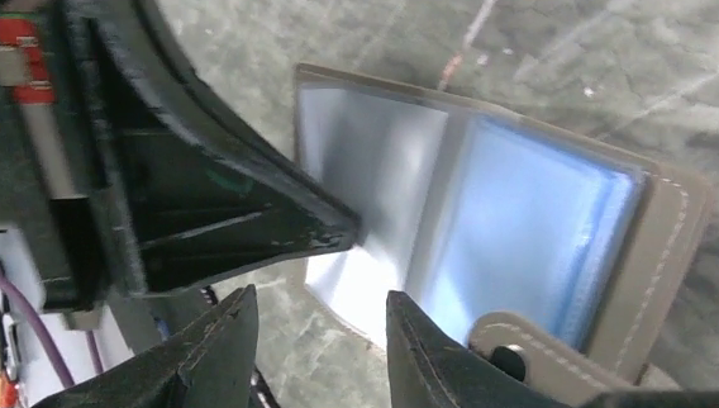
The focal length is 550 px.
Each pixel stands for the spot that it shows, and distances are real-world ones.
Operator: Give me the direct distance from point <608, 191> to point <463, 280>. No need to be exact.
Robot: 0.06 m
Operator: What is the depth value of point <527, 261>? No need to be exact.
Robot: 0.15 m
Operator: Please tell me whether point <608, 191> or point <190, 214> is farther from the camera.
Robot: Point <190, 214>
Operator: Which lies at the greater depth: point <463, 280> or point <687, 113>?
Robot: Point <463, 280>
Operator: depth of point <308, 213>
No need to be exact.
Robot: 0.20 m
